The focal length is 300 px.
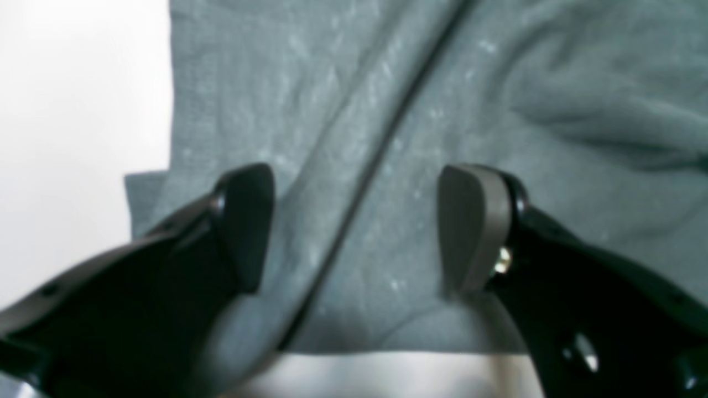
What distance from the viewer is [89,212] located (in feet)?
0.41

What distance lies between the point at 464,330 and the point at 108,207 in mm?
156

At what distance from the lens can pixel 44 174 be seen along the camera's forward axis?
12.7 cm

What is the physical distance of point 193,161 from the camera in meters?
0.12

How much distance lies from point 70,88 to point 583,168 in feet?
0.71

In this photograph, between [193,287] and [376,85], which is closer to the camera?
[193,287]

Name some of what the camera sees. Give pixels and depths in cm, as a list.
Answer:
- t-shirt (498,111): 12.2 cm

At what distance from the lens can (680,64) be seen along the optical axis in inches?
4.86

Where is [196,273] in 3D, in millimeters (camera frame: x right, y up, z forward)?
(-39, -17, 72)

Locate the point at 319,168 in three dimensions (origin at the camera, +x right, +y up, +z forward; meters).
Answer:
(-0.017, 0.014, 0.123)

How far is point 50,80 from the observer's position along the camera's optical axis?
0.420ft

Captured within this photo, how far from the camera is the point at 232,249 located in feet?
0.27

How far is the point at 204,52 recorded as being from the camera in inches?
4.96

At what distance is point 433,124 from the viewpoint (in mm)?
123

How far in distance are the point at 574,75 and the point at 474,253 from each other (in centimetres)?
10.1

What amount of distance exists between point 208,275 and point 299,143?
67mm
